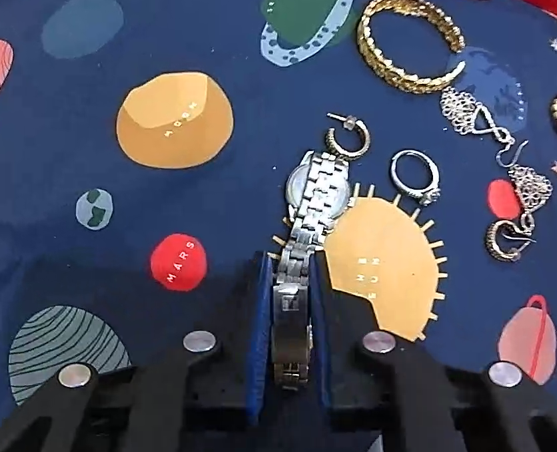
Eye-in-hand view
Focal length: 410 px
[INFO] the silver watch seen at column 312, row 216 camera distance (inches): 6
[INFO] the point at column 380, row 289 camera distance (inches): 6
[INFO] the point at column 150, row 42 camera distance (inches): 6
[INFO] the point at column 283, row 40 camera distance (inches): 7
[INFO] the point at column 289, row 337 camera distance (inches): 5
[INFO] the point at column 329, row 328 camera distance (inches): 3
[INFO] camera range to the point at column 198, row 190 (inches): 6
